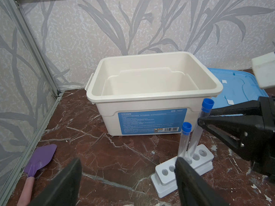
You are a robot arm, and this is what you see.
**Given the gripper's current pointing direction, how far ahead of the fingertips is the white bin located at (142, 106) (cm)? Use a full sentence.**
For the fingertips to be even with the white bin located at (142, 106), the arm must advance 20.6 cm.

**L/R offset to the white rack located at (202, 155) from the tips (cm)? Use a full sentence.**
The horizontal offset in the image from the tool tip to the white rack located at (202, 155) is 18.3 cm right.

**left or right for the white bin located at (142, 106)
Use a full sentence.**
To bring the tool in line with the white bin located at (142, 106), nudge it right.

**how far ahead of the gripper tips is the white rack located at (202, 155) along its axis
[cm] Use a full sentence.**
Counting only the direction the gripper points, the white rack located at (202, 155) is ahead of the jaw tips by 14.8 cm.

